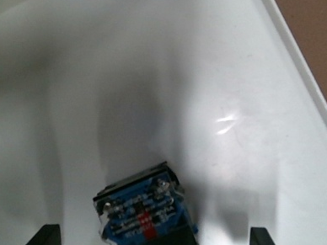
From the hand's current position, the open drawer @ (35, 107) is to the left.
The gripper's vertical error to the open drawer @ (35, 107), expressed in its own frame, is 6 centimetres up.
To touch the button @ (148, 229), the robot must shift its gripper 0 centimetres left, 2 centimetres up and 3 centimetres back.
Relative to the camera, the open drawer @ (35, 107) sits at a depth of 16 centimetres.
